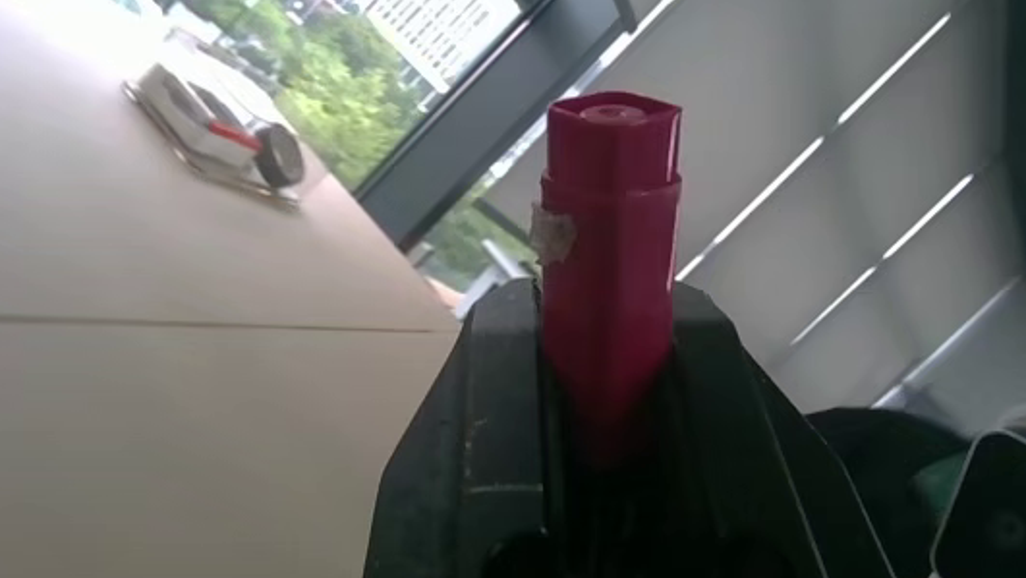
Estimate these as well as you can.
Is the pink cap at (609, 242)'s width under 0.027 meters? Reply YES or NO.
YES

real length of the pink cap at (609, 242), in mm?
around 34 millimeters

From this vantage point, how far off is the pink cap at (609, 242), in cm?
around 6.6 centimeters

